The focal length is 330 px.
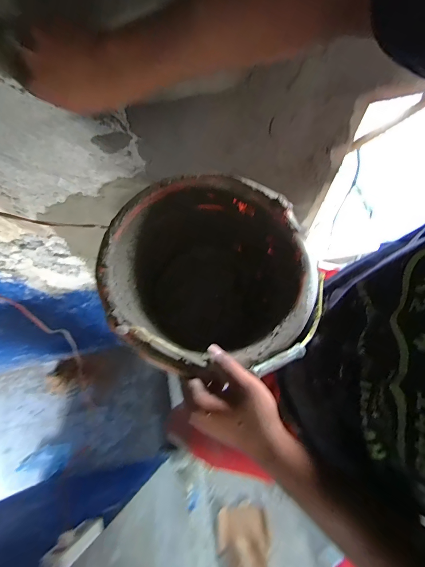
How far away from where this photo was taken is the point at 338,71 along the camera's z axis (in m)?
0.52

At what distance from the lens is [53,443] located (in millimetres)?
2245

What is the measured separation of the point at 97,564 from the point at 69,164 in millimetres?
1091

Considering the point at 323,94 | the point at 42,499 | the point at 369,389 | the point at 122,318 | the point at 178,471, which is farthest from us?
the point at 178,471

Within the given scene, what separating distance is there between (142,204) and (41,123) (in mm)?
246

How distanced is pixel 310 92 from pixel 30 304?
1300 millimetres

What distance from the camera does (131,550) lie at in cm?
119.8

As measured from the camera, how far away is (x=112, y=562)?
1033mm

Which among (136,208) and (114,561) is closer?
(136,208)

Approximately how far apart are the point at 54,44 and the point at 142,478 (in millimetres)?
1691

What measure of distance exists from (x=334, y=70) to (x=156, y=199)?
0.35 meters

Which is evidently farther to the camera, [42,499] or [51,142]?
[42,499]

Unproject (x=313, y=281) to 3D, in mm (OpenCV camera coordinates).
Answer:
(131, -3, 426)

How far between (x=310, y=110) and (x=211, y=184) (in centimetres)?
26.9

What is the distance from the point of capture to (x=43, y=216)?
79.9cm

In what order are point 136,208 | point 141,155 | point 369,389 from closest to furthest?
point 369,389 → point 136,208 → point 141,155

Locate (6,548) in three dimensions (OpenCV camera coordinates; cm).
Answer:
(-58.0, 74.6, 92.4)

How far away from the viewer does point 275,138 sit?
657 mm

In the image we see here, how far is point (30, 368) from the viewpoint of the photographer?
236.0 cm

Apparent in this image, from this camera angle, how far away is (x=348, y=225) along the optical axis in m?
1.20

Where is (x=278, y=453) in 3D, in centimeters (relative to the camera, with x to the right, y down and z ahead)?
(7.0, 18.3, 35.3)

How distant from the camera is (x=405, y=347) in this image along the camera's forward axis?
0.31m

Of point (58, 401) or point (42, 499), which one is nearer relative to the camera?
point (42, 499)
